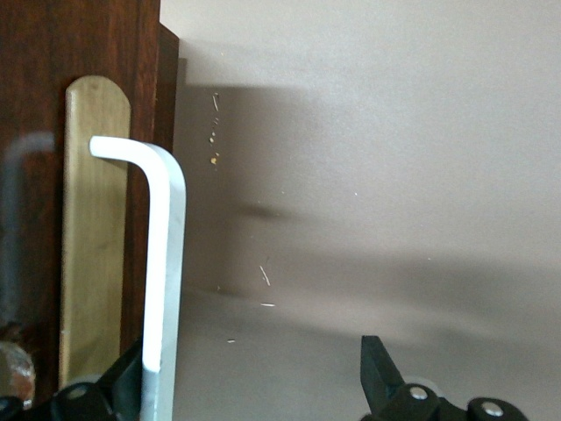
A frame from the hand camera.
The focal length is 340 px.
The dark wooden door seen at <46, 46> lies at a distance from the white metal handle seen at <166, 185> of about six centimetres.
